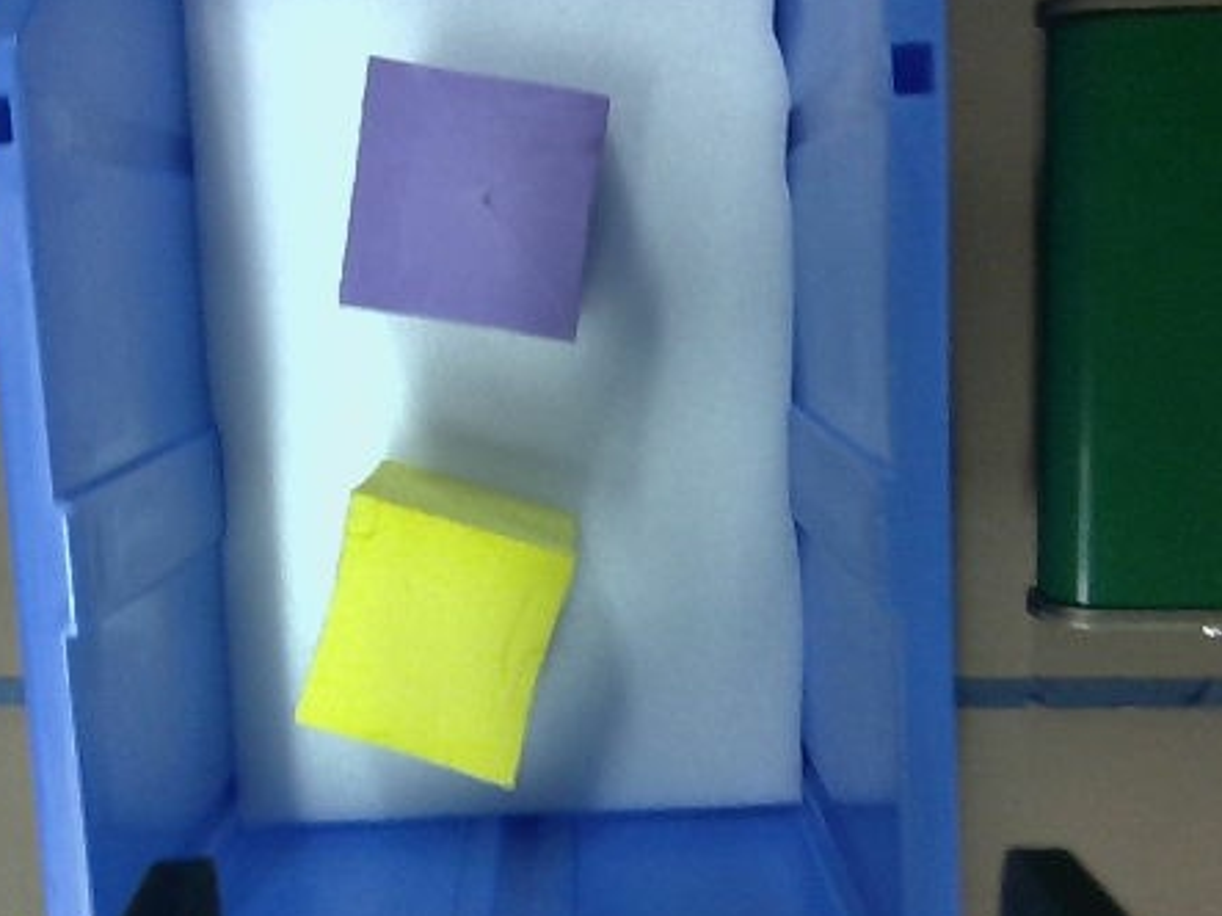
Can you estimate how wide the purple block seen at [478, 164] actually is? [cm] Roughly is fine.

6 cm.

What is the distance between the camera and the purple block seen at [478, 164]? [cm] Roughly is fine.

31 cm.

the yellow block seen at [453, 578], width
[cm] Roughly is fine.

6 cm.

